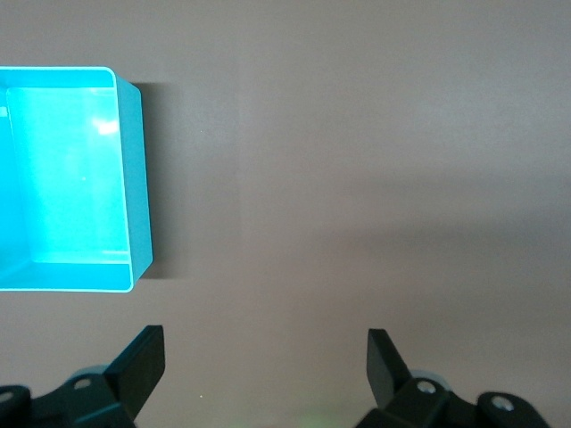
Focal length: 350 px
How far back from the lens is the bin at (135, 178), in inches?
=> 21.5 inches.
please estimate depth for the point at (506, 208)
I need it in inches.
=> 23.4 inches.
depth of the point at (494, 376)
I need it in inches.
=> 26.0 inches.
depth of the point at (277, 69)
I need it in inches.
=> 21.8 inches.
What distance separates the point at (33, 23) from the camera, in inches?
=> 21.4 inches.
